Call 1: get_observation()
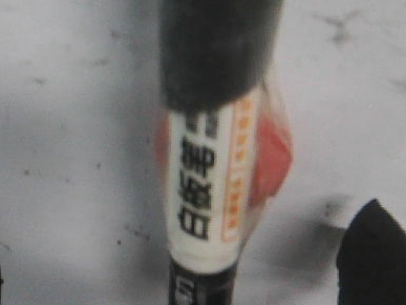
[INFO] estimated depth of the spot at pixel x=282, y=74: 4.3 in
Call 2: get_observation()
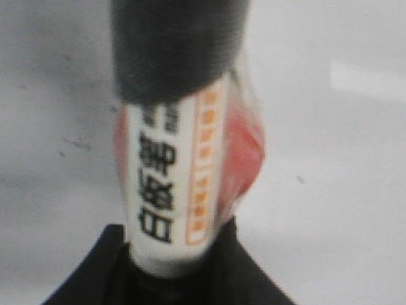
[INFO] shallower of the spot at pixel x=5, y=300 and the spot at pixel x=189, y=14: The spot at pixel x=189, y=14
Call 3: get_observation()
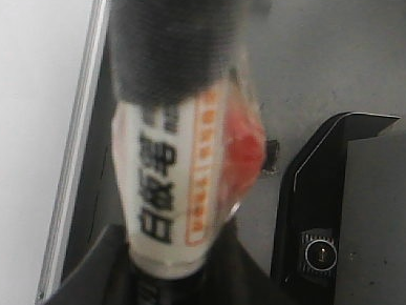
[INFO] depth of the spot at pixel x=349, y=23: 44.2 in
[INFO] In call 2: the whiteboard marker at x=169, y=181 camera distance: 3.4 in
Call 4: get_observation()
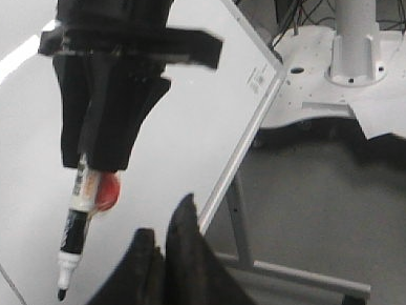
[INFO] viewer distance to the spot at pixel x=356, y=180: 66.3 in
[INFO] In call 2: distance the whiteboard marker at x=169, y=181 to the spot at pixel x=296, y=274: 4.8 in
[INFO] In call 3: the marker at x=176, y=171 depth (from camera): 3.4 in
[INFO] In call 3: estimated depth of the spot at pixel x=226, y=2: 2.7 in
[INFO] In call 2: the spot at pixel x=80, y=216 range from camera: 6.6 in
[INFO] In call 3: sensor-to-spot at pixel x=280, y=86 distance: 43.5 in
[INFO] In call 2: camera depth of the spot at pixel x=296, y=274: 7.7 in
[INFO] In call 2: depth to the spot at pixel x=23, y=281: 8.2 in
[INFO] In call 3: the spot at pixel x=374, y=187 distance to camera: 29.0 in
